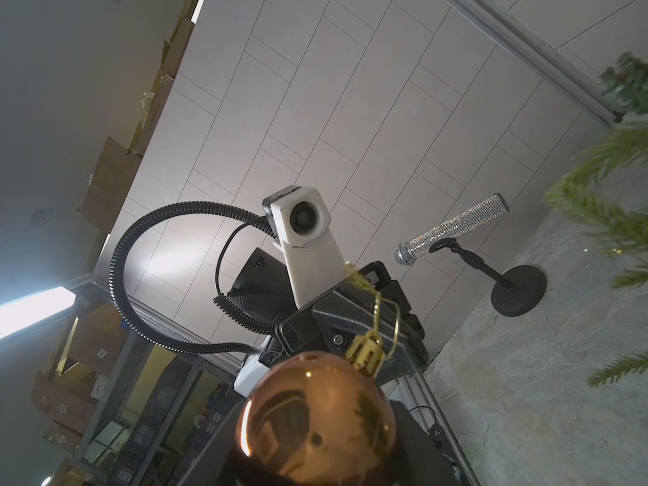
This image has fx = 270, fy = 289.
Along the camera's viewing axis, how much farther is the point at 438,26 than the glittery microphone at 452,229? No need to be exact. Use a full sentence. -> The camera's distance to the point at 438,26 is greater than its distance to the glittery microphone at 452,229 by 9 cm.
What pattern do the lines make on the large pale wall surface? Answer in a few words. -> Rectangular panels or tiles
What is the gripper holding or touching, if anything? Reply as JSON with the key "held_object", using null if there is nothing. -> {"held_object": "shiny copper ball ornament"}
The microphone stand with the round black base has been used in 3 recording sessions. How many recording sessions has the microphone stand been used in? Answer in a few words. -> 3 recording sessions
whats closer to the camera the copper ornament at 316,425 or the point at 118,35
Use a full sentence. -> For the copper ornament at 316,425 versus the point at 118,35, closer to the camera is the copper ornament at 316,425.
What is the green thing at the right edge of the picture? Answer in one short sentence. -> It is an evergreen-like branch with green needles.
